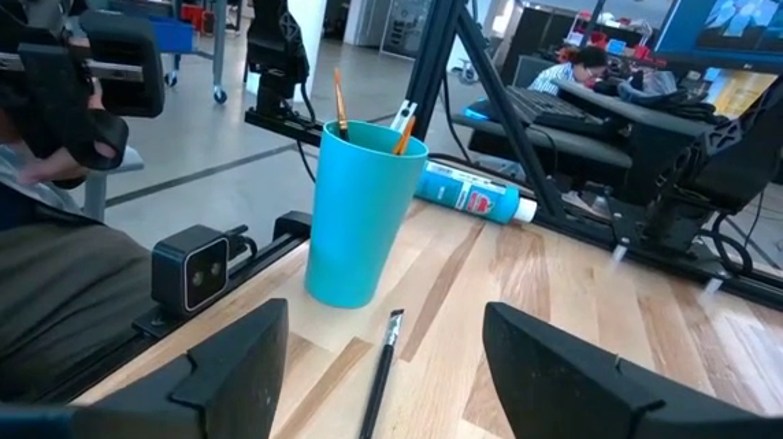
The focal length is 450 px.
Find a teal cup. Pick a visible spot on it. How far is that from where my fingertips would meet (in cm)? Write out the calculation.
Where the fingertips would meet: at (388, 318), depth ≈ 10.9 cm
Teal cup: at (367, 178), depth ≈ 29.1 cm
Forward = object depth - fingertip depth = 29.1 - 10.9 = 18.2 cm
Right of the fingertips ≈ 0.4 cm
Down from the fingertips ≈ -6.0 cm
Total distance = sqrt(forward^2 + right^2 + down^2) = sqrt(18.2^2 + 0.4^2 + (-6.0)^2) = 19.2 cm
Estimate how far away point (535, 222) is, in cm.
60.6
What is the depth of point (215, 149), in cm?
293.8
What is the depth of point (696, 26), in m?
1.04
